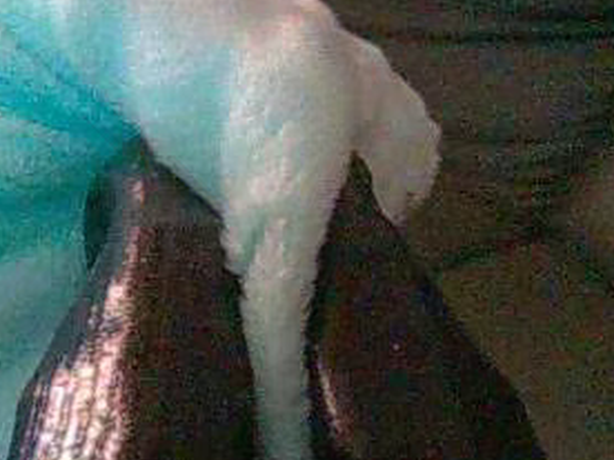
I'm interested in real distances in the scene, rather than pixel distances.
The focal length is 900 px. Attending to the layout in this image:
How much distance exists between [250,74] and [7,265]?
4.1cm

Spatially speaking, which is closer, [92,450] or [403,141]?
[92,450]

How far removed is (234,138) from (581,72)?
86.6cm

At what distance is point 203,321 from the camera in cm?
6.6

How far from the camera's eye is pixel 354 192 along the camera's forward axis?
0.075m

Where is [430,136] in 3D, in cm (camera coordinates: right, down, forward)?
(1.6, -1.2, 12.2)

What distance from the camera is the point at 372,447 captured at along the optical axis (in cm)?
6.2

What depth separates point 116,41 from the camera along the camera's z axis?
0.305ft

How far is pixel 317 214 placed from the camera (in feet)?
0.235

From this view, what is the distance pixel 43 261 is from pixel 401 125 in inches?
1.79

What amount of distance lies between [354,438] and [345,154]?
0.024 meters

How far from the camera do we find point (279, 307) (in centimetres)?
6.9

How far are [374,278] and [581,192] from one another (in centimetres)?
86.0

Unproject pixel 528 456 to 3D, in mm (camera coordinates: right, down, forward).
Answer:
(14, 15, 66)

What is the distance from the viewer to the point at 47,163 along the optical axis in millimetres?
102

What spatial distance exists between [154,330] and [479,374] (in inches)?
0.90

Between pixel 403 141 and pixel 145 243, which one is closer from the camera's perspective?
pixel 145 243

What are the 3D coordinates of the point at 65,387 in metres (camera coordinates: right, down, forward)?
(-0.016, 0.011, 0.062)

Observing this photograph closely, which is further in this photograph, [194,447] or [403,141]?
[403,141]

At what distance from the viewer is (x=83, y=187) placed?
10.4 cm

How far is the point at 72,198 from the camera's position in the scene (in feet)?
0.341
